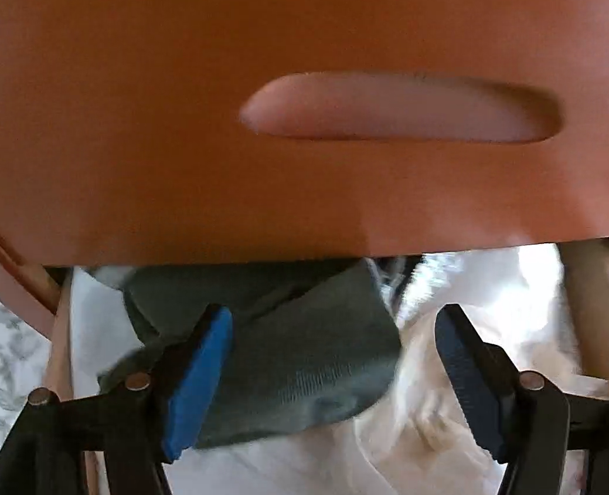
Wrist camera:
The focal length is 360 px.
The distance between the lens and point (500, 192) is 112 mm.
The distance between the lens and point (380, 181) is 107 mm.
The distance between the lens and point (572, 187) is 110 mm.
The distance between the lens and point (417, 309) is 161 mm.
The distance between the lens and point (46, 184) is 99 mm.
